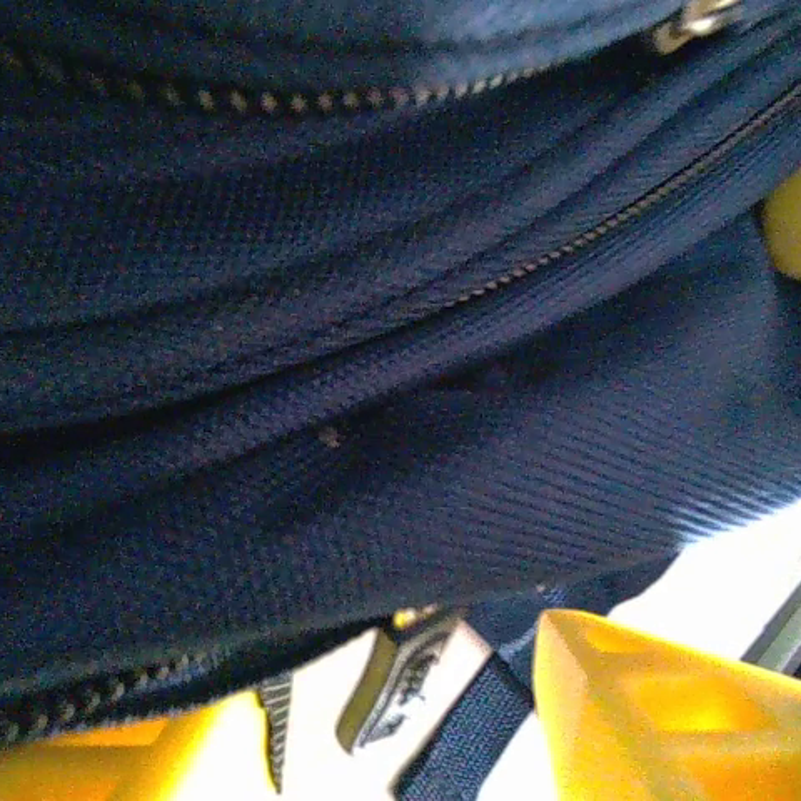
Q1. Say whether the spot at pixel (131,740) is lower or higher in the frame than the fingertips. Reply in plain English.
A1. In the frame, the spot at pixel (131,740) appears lower than the fingertips.

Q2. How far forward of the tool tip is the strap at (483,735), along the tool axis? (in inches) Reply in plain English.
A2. The axial distance from the jaws to the strap at (483,735) is 1.9 inches.

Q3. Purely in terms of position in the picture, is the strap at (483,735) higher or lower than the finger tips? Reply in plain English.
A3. The strap at (483,735) is lower in the picture.

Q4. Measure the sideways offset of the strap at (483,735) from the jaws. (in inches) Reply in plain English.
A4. The TCP must translate sideways to align with the strap at (483,735), by 0.8 inches to the right.

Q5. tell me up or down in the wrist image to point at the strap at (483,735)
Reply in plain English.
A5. Per the wrist feed, pointing the jaws at the strap at (483,735) needs a move down.

